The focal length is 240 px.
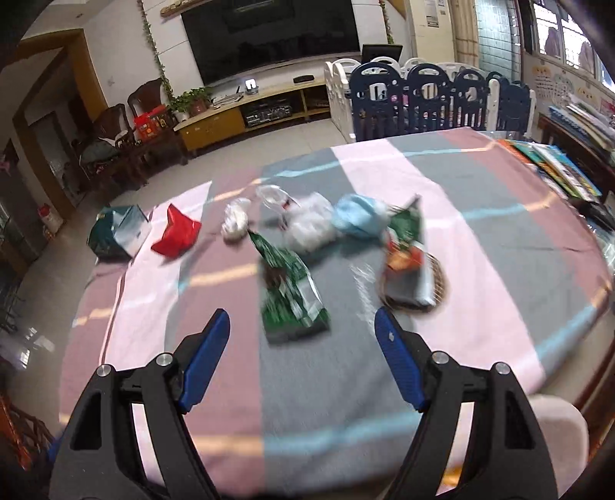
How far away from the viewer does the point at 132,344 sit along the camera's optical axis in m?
0.240

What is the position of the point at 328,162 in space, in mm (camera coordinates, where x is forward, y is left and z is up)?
(443, -47, 172)

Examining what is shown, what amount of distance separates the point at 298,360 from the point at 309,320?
0.040 m

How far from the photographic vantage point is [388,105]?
1.215m

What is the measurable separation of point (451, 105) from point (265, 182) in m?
1.576

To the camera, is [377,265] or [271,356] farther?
[377,265]

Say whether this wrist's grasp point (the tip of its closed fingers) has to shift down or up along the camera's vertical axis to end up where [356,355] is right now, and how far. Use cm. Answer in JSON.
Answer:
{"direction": "down", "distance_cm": 6.0}

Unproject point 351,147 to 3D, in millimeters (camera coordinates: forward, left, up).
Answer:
(474, -101, 221)

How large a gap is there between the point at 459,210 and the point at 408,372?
30.2 cm

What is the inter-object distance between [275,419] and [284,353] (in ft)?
0.220

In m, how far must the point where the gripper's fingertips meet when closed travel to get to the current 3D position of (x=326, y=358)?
0.098

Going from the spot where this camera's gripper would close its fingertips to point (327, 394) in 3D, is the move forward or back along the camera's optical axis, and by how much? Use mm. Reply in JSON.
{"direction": "forward", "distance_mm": 48}

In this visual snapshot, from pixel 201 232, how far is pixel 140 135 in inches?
90.06

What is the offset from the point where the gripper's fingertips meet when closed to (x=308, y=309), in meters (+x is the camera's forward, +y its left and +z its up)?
(0.090, -0.003, -0.020)

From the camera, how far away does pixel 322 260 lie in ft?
0.926

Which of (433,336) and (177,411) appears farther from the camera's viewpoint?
(433,336)

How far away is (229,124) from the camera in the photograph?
1.898 m

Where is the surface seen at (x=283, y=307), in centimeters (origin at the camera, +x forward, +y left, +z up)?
(22.7, 2.1, -5.7)

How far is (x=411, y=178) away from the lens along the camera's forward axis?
14.11 inches

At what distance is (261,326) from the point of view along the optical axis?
0.238m

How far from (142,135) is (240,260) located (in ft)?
7.770

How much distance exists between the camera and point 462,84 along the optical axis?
40.97 inches

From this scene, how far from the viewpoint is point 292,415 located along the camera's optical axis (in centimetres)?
16.8

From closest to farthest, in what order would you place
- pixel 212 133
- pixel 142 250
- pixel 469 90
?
pixel 142 250
pixel 469 90
pixel 212 133

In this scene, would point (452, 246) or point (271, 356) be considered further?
point (452, 246)

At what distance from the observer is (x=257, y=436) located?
6.20 inches

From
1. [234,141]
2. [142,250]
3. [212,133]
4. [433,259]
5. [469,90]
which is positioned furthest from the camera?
[234,141]
